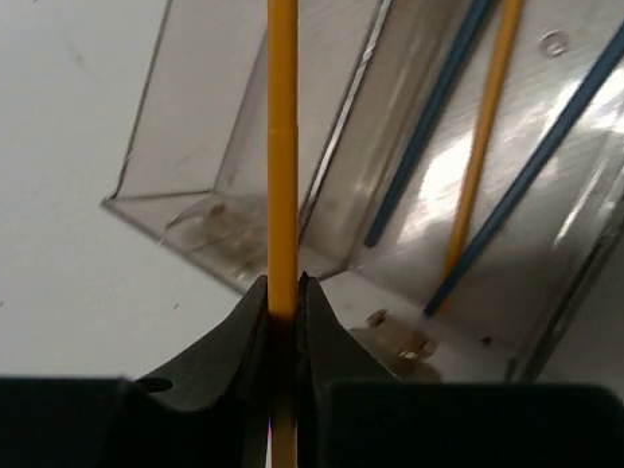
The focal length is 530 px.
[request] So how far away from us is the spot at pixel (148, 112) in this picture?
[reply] It's 19.6 cm away.
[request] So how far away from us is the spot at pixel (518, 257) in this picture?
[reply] It's 19.5 cm away.
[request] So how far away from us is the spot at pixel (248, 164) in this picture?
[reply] It's 24.5 cm away.
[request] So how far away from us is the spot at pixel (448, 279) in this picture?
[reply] It's 20.5 cm away.
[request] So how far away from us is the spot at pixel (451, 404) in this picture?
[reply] It's 3.3 cm away.
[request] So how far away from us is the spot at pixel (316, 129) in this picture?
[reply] It's 22.6 cm away.
